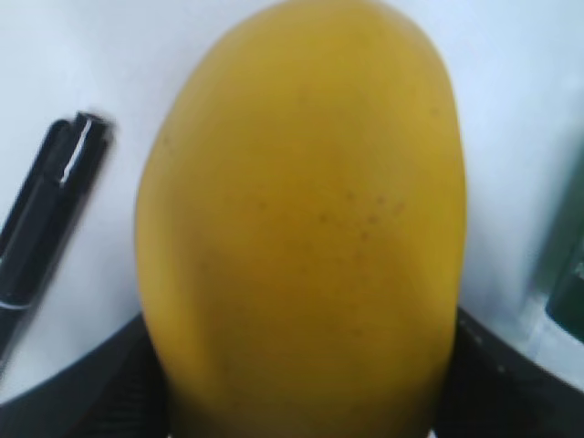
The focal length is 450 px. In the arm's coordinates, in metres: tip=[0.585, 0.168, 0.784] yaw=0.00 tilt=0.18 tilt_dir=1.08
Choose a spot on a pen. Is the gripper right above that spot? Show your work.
Pen: pixel (47, 205)
Where the gripper would land: (299, 318)
Gap right in the picture ~ -0.061 m
Gap up in the picture ~ 0.036 m
Picture right, in the arm's axes = (cos(yaw), sin(yaw)) = (cos(0.00), sin(0.00)) = (1.000, 0.000)
Picture up, in the arm's axes = (-sin(yaw), cos(yaw)) = (0.000, 1.000)
Move = gap right * picture right + gap up * picture up = -0.061 * (1.000, 0.000) + 0.036 * (0.000, 1.000) = (-0.061, 0.036) m
New position = tip + move = (0.585, 0.168) + (-0.061, 0.036) = (0.524, 0.204) m
Distance to move = sqrt((-0.061)**2 + 0.036**2) = 0.071 m
Lined up (within 0.02 m)? 0.071 >= 0.02, so no
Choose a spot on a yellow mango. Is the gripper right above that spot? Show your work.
Yellow mango: pixel (301, 210)
Where the gripper would land: (299, 318)
Gap right in the picture ~ -0.005 m
Gap up in the picture ~ 0.044 m
Picture right, in the arm's axes = (cos(yaw), sin(yaw)) = (cos(0.00), sin(0.00)) = (1.000, 0.000)
Picture up, in the arm's axes = (-sin(yaw), cos(yaw)) = (0.000, 1.000)
Move = gap right * picture right + gap up * picture up = -0.005 * (1.000, 0.000) + 0.044 * (0.000, 1.000) = (-0.005, 0.044) m
New position = tip + move = (0.585, 0.168) + (-0.005, 0.044) = (0.580, 0.212) m
Distance to move = sqrt((-0.005)**2 + 0.044**2) = 0.044 m
Lined up (within 0.02 m)? 0.044 >= 0.02, so no
